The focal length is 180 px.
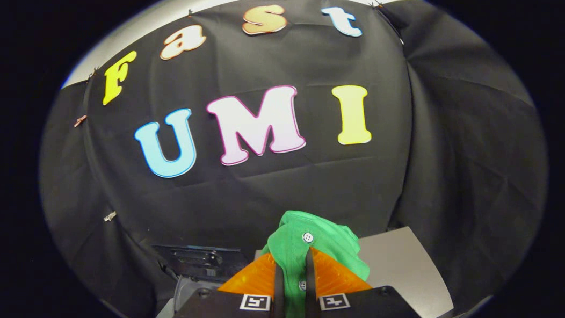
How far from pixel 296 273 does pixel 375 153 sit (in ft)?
2.597

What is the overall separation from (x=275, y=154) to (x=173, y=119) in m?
0.480

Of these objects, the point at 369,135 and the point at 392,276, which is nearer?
the point at 392,276

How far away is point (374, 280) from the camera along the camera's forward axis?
0.765 ft

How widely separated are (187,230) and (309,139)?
2.687ft

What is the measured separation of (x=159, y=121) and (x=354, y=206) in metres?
1.064

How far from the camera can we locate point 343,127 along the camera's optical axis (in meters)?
0.718

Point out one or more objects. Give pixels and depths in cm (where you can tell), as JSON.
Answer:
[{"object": "green shirt", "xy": [318, 240]}, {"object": "black wall", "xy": [281, 192], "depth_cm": 77.8}, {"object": "washing machine", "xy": [201, 279], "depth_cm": 45.4}]

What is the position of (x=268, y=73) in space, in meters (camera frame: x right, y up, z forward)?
(-0.061, 0.393, 0.623)

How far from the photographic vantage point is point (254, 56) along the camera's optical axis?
58.8 cm

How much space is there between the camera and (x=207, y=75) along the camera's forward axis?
0.591m

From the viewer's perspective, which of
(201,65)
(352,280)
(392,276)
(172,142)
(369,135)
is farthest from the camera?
(369,135)

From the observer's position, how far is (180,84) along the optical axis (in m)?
0.582

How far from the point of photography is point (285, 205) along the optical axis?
2.616ft

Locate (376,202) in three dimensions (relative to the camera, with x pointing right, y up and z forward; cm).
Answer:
(51.5, -26.6, 84.3)

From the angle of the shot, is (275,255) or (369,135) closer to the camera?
(275,255)

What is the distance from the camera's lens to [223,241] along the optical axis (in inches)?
32.34

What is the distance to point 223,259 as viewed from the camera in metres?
0.401
